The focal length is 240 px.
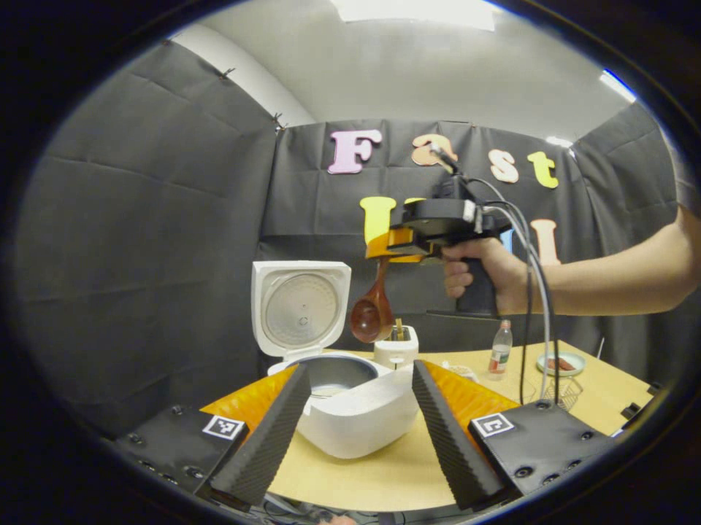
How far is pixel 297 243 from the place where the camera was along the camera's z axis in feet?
3.62

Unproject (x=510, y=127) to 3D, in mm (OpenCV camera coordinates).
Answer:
(1842, -1808, 1787)

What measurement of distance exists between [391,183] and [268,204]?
641 millimetres

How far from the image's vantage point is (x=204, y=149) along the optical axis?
0.75 m

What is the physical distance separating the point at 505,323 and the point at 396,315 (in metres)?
0.52

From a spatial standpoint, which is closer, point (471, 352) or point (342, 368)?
point (342, 368)

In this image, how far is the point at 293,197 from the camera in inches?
44.44

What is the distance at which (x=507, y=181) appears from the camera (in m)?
0.93

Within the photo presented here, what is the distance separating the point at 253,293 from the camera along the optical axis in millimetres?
451

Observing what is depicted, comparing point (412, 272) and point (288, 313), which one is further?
point (412, 272)

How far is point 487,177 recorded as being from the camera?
96.3 centimetres

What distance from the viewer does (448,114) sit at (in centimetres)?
194.8

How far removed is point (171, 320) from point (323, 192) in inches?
37.36

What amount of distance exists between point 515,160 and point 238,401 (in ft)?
4.79

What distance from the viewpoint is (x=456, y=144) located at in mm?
1015

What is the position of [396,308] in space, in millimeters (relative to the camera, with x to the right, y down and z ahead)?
(209, 242, 1034)

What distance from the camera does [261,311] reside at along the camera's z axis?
1.516 feet

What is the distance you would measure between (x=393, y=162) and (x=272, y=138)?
0.73 meters

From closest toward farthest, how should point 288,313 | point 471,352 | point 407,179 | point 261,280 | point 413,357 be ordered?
1. point 261,280
2. point 288,313
3. point 413,357
4. point 471,352
5. point 407,179

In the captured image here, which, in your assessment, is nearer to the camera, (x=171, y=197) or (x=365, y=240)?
(x=171, y=197)

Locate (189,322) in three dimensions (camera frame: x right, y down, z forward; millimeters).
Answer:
(-630, 262, 721)

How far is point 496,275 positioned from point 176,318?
37.63 inches

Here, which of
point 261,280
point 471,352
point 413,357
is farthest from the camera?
point 471,352
